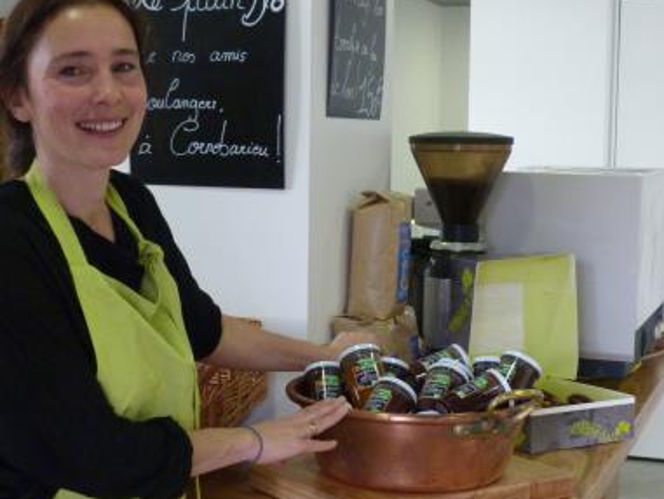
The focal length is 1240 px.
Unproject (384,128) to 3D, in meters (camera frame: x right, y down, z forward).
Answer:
(0.12, -0.27, 2.77)

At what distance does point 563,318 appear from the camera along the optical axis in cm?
241

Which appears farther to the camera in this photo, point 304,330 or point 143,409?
point 304,330

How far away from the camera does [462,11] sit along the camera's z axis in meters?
12.1

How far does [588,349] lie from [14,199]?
140 cm

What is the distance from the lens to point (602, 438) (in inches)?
81.0

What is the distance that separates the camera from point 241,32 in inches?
93.5

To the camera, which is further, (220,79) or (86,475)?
(220,79)

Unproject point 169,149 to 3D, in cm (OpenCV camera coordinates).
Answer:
(-32, -20, 244)

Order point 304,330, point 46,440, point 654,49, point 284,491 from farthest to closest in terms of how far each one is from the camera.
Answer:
1. point 654,49
2. point 304,330
3. point 284,491
4. point 46,440

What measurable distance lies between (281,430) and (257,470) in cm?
18

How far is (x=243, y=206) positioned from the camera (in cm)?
239

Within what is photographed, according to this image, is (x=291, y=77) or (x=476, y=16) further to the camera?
(x=476, y=16)

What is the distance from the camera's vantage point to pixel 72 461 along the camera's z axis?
1.40m

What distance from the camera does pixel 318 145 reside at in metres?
2.39

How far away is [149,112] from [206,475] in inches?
34.4

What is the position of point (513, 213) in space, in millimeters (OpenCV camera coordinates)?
(379, -75, 2616)

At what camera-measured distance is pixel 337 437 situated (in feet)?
5.58

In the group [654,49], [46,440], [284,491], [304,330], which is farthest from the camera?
[654,49]

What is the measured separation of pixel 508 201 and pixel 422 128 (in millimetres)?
9173

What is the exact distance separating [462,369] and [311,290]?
623 millimetres

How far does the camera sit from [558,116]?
5.23m

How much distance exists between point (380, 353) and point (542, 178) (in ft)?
2.81
